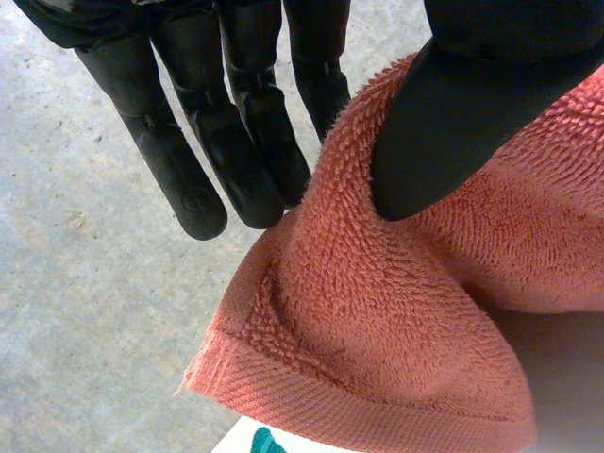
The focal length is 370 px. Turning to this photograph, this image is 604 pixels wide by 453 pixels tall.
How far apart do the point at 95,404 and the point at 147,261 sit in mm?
226

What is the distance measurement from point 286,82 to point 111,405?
62.6 cm

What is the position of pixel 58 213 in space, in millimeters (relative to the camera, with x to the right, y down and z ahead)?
(-379, -25, 569)

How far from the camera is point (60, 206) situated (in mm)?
571

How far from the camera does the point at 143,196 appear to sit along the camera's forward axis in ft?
2.00

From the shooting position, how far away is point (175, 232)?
2.023ft

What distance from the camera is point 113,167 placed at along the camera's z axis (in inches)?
23.60

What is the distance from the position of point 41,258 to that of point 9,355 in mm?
144

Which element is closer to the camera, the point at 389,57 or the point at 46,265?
the point at 46,265

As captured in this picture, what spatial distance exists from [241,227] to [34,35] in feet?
1.47

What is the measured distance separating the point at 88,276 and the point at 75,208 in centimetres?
11.0

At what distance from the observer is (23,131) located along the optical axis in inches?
22.30

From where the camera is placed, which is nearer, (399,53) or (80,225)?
(80,225)

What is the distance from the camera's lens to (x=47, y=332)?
54.9 cm

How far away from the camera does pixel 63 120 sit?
0.58m

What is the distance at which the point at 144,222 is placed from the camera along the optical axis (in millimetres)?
605

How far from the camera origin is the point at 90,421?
553 millimetres

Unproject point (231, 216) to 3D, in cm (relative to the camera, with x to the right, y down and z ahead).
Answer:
(-12.4, -2.3, 64.8)

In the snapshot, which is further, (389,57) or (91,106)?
(389,57)

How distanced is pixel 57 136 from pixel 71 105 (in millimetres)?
56

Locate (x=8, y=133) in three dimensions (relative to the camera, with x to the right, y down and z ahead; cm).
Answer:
(-45.0, -14.7, 56.0)
